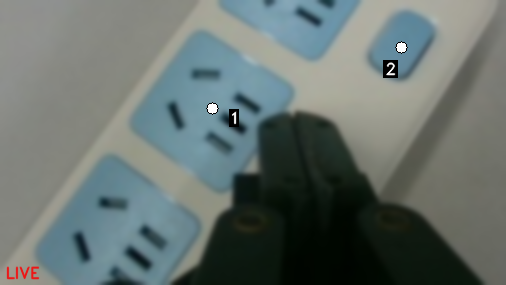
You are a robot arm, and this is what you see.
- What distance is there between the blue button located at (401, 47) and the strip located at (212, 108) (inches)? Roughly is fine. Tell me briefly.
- That's roughly 2 inches.
